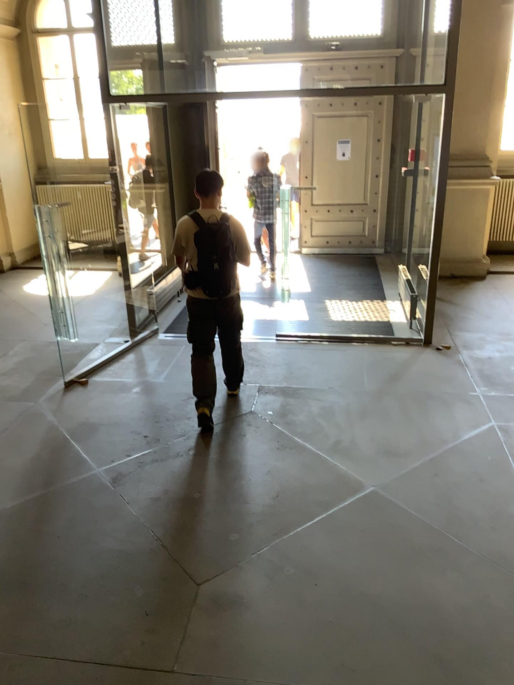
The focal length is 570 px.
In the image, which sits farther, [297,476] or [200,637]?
[297,476]

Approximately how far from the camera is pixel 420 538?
3033mm

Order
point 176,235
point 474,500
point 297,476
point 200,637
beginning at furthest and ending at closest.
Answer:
point 176,235 → point 297,476 → point 474,500 → point 200,637

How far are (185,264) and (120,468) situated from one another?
1.44 m

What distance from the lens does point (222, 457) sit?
3814 mm

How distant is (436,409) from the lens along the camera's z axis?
14.2 feet

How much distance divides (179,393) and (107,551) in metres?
1.82

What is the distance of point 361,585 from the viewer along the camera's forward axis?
274 cm

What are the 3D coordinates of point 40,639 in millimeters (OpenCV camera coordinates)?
(-943, 1331, 2500)

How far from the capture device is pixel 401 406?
4.38 meters

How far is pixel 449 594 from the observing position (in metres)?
2.68

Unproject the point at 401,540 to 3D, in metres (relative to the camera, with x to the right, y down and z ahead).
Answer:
(0.77, 1.09, 3.02)

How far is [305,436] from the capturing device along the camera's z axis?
159 inches

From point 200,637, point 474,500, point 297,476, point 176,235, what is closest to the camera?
point 200,637

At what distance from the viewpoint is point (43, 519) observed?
10.6 ft

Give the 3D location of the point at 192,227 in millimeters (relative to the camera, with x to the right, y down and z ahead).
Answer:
(-428, -729, 3879)

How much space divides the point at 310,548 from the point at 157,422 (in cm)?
168

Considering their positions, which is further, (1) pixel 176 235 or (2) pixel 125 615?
(1) pixel 176 235

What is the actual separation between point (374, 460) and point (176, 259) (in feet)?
6.30

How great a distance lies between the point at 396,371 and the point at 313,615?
271 centimetres

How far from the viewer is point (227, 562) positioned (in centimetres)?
290

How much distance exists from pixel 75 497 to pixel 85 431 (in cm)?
79
